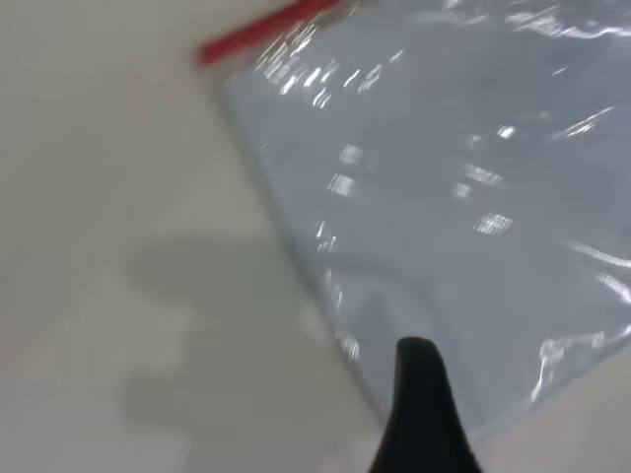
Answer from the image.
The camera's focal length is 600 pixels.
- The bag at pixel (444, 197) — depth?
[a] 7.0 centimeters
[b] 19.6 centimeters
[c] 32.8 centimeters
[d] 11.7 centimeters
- c
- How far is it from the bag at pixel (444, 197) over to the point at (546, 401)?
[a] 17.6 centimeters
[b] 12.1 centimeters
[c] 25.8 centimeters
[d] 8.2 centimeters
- b
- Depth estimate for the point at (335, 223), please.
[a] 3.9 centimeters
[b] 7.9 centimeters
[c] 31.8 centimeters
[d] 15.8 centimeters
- c
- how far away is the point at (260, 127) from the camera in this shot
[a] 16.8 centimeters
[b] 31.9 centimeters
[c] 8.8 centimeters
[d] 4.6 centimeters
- b
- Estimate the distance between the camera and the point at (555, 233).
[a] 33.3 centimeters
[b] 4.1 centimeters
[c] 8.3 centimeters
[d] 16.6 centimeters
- a
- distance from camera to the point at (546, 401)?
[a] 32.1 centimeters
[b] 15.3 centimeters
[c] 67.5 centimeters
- a
